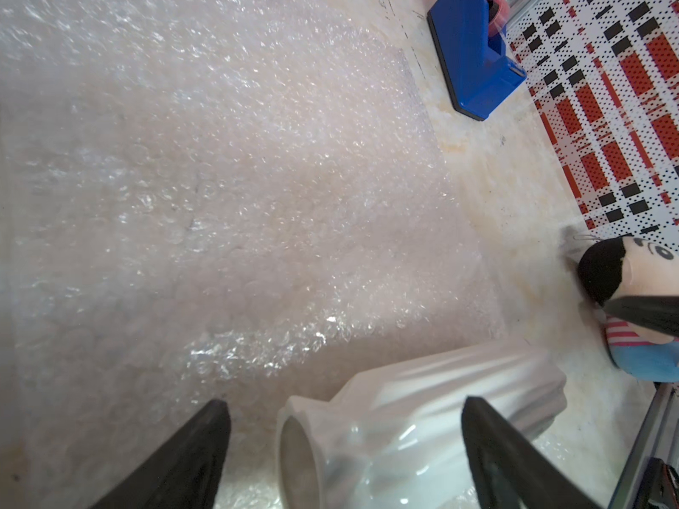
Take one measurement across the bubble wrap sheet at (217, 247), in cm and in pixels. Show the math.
Physical size: about 31.4 cm
Edge pixels: (13, 261), (474, 231)
Apparent size = sqrt((474 - 13)^2 + (261 - 231)^2) = 462 px
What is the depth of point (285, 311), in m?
0.159
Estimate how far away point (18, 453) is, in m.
0.096
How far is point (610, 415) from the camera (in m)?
0.339
